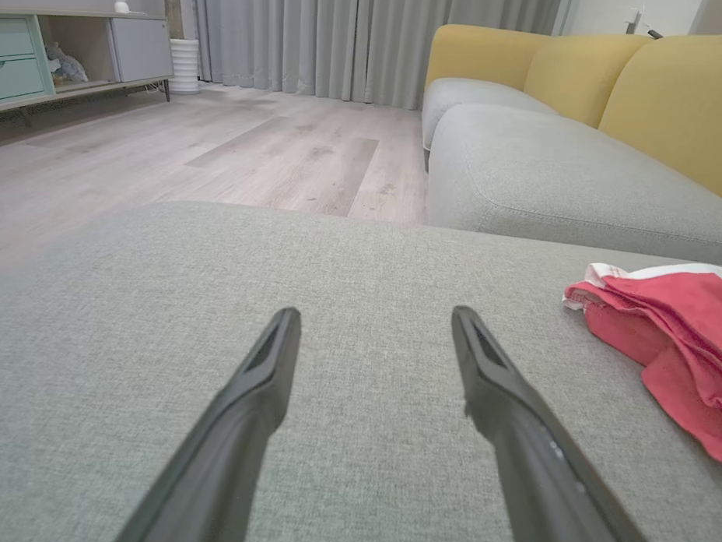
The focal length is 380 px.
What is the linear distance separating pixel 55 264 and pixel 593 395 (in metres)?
0.376

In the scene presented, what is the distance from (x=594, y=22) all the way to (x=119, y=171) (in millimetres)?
2696

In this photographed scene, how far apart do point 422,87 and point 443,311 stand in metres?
3.507

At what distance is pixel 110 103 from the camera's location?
2381 mm

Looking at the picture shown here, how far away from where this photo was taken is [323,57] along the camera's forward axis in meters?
3.297

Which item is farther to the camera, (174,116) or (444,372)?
(174,116)

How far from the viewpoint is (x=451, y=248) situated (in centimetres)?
34.5

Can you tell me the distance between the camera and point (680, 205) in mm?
604

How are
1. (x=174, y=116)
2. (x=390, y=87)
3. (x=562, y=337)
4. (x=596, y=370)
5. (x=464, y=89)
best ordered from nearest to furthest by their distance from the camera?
(x=596, y=370), (x=562, y=337), (x=464, y=89), (x=174, y=116), (x=390, y=87)

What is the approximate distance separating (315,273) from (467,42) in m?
2.797

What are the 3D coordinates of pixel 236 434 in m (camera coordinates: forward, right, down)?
(0.066, -0.022, 0.029)

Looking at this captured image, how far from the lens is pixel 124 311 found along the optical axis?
0.771 feet

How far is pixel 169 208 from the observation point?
1.311 feet

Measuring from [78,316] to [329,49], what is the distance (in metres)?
3.575

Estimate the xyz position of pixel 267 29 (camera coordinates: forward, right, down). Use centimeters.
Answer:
(324.6, -78.1, -201.7)

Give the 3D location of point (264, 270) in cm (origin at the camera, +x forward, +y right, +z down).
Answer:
(28.4, -7.1, 0.0)

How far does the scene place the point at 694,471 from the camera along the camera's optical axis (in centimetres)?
16.0

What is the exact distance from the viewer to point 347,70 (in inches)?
130.91

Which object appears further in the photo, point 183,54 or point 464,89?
point 183,54

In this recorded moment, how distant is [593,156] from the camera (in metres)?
0.811

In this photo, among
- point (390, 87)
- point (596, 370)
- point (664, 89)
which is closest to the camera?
point (596, 370)

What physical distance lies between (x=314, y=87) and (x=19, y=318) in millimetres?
3594

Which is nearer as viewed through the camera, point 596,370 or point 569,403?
point 569,403
